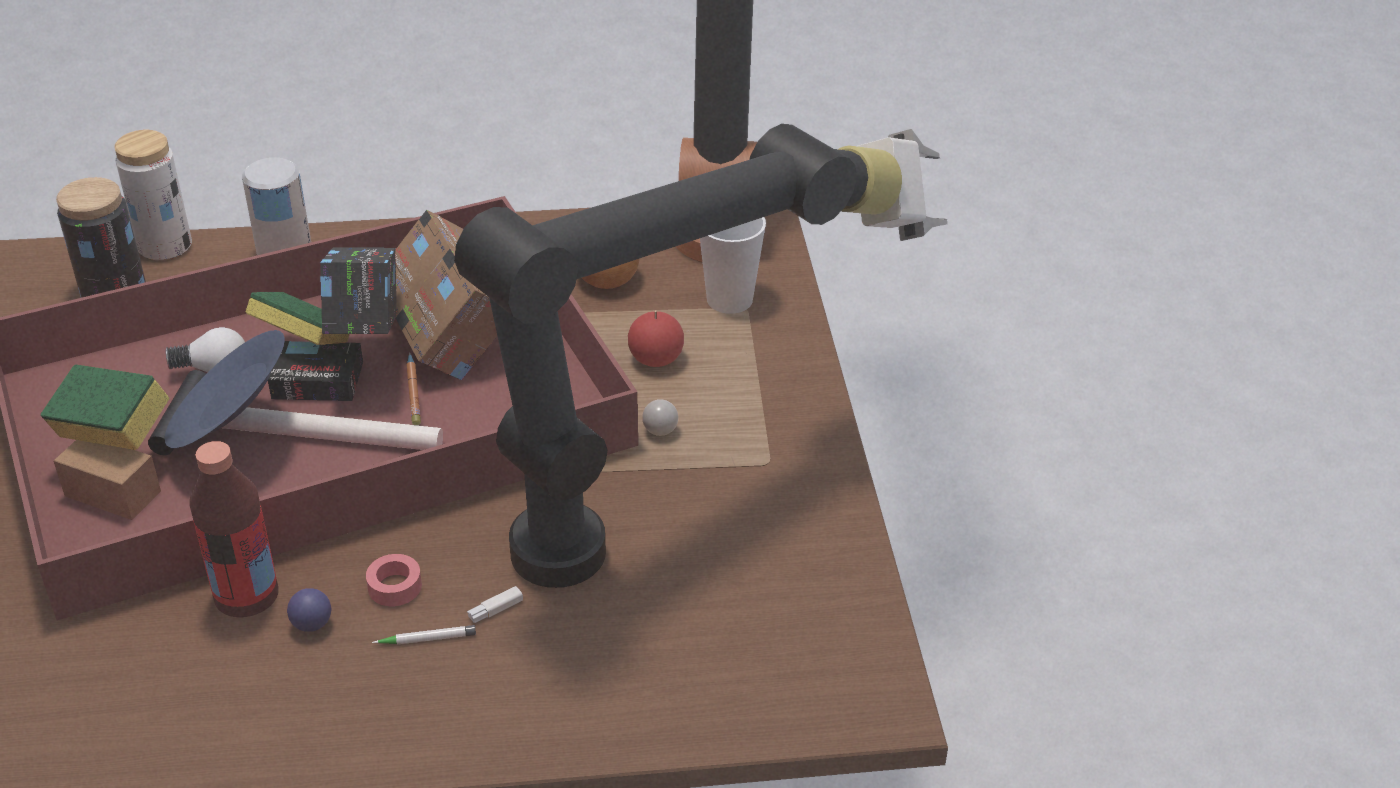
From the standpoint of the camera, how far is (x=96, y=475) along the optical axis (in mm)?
1674

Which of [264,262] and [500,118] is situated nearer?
[264,262]

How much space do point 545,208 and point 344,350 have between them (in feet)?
6.084

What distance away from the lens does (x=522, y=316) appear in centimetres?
140.2

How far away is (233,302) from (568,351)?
39.3 cm

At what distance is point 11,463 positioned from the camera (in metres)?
1.766

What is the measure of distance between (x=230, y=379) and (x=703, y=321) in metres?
0.535

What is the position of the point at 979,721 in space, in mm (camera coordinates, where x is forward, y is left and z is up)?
(2614, -433, -507)

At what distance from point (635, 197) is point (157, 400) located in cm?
56.4

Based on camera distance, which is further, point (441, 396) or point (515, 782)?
point (441, 396)

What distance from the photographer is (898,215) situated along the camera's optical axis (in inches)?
66.88

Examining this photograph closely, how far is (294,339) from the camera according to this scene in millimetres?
1923

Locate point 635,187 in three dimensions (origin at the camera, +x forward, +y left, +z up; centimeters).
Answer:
(374.9, 14.3, 45.9)

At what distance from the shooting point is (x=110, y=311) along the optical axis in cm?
188.0

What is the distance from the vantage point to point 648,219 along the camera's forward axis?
1477mm

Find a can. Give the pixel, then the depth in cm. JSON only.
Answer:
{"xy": [275, 205], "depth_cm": 196.9}

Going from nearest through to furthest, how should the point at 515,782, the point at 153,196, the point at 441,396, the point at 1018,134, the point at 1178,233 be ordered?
the point at 515,782
the point at 441,396
the point at 153,196
the point at 1178,233
the point at 1018,134

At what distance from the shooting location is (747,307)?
197.9cm
